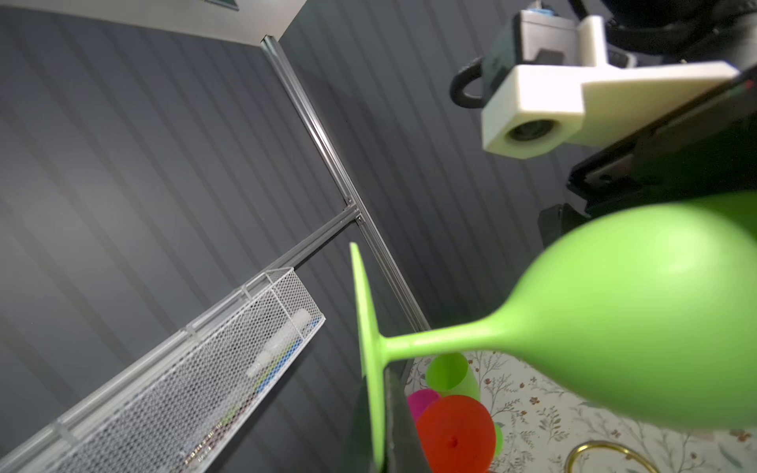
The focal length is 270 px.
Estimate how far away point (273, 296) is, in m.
0.410
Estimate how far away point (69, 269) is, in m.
0.335
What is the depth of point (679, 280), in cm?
7.9
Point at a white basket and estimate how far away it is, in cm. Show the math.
Position in the image: (169, 431)
Edge pixels: (169, 368), (230, 437)
Span in the image = √((230 - 169)² + (437 - 368)²) = 92 px
Actual span ≈ 10.7 cm
Distance from the camera = focal length · actual span / span in the image = 270 · 10.7 / 92 = 31.4 cm
